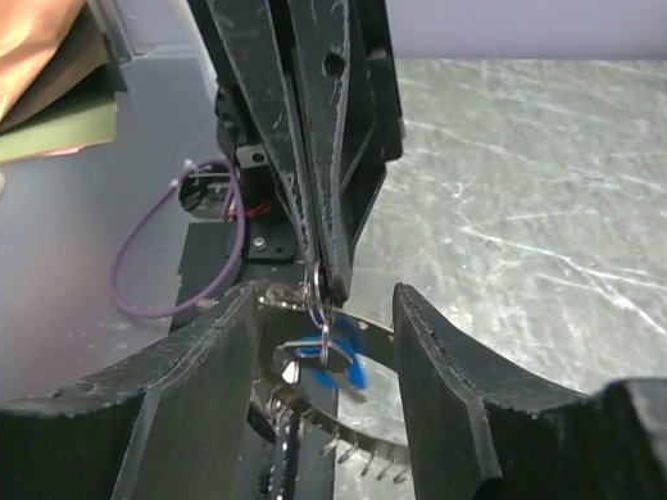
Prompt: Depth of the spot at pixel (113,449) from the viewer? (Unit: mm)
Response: 58 mm

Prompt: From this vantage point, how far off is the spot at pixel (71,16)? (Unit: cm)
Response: 73.6 cm

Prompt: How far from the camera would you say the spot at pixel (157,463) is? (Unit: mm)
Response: 71 mm

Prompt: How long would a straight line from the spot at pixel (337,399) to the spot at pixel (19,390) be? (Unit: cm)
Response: 27.4 cm

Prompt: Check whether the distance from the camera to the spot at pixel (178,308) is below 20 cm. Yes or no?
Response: No

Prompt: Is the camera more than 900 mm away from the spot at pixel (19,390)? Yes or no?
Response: No

